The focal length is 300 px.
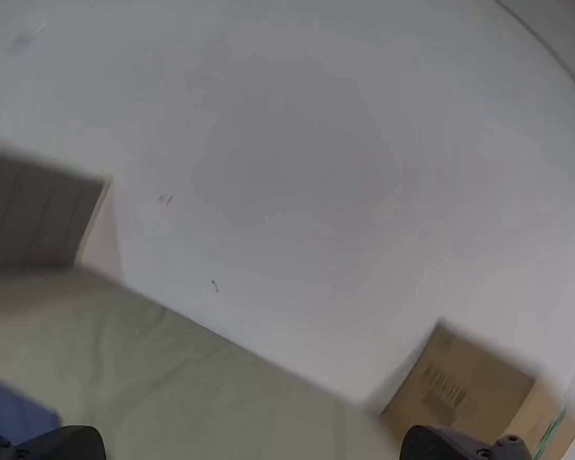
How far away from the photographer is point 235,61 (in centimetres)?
115.5

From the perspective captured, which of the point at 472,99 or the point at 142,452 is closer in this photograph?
the point at 142,452

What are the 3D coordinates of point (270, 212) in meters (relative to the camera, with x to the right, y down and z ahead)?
(-0.064, -0.067, 1.133)

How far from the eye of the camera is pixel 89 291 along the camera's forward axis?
78.5 cm

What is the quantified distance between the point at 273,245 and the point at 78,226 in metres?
0.748

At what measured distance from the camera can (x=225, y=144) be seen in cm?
113.3

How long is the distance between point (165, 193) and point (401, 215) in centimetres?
93.9

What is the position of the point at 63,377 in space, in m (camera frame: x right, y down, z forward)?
(-0.399, 0.245, 0.376)

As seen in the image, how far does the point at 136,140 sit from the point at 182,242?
1.578 ft

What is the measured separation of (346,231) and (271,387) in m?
0.642

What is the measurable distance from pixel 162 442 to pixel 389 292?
1.006 meters

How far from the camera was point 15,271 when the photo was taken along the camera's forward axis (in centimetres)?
61.4

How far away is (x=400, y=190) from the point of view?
3.851ft

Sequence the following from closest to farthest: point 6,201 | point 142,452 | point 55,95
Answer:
point 142,452, point 6,201, point 55,95

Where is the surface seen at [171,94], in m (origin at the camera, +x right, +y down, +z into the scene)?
(-0.459, -0.595, 1.127)

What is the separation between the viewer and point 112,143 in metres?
1.092

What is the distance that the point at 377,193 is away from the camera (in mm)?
1167

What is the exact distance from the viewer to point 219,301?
109.4 cm

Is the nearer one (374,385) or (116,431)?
(116,431)

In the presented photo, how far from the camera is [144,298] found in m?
1.003

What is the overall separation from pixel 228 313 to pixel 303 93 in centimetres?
93.9

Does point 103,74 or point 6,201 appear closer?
point 6,201

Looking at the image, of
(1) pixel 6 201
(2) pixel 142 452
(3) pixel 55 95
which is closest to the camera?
(2) pixel 142 452
